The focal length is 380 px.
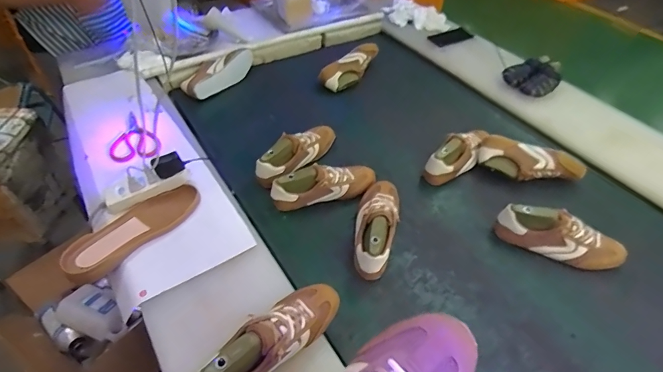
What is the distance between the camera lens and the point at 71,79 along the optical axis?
1114mm

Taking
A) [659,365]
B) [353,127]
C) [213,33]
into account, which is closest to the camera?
[659,365]

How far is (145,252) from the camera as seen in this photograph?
0.732 meters

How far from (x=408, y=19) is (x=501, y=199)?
877 mm

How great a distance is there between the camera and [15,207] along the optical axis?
115.8 centimetres

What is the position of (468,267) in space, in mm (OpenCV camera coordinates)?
(286, 170, 816)

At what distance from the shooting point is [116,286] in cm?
68.3

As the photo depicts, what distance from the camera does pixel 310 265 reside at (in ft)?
2.707

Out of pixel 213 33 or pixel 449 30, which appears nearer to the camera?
pixel 213 33

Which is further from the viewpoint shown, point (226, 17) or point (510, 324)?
point (226, 17)

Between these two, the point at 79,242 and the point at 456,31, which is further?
the point at 456,31

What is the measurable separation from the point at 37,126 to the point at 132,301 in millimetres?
869

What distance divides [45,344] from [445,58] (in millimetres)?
1586

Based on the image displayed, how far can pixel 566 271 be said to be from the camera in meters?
0.821

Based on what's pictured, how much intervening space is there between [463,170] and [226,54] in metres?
0.794

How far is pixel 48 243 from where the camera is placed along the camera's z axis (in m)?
1.269

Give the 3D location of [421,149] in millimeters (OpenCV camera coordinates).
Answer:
(242, -99, 1041)

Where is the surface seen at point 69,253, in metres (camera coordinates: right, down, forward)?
(-0.470, 0.122, 0.680)

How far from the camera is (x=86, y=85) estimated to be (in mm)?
1120

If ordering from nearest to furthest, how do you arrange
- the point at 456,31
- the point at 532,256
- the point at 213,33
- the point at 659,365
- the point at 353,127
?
the point at 659,365 < the point at 532,256 < the point at 353,127 < the point at 213,33 < the point at 456,31

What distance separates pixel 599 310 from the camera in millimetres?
755

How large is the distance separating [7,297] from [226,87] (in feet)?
3.948

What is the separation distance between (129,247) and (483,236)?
0.745m
